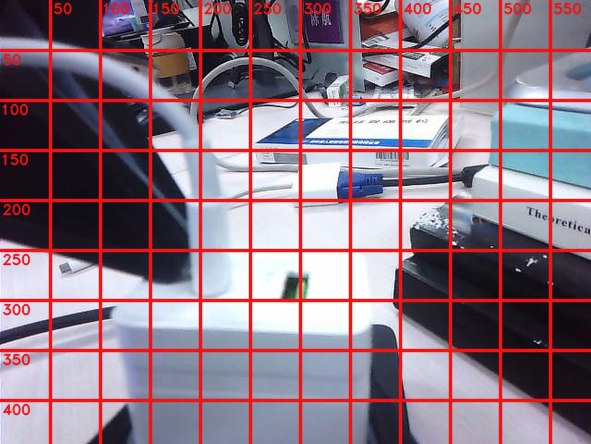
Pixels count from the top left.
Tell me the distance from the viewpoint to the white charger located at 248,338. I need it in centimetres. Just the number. 6.7
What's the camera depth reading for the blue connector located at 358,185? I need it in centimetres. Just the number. 34.9
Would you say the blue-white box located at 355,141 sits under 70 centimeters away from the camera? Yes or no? Yes
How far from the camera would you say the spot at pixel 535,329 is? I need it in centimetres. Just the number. 16.4
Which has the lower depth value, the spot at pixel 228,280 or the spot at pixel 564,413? spot at pixel 228,280
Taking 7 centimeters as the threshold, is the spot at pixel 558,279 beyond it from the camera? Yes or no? Yes
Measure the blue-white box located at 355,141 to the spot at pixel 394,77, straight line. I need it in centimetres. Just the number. 28.7
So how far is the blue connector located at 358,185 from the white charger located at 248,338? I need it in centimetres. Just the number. 29.2
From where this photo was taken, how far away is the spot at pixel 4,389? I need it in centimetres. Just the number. 21.8
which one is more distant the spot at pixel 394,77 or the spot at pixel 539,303 spot at pixel 394,77
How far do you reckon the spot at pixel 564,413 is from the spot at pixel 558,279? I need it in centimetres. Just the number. 5.0
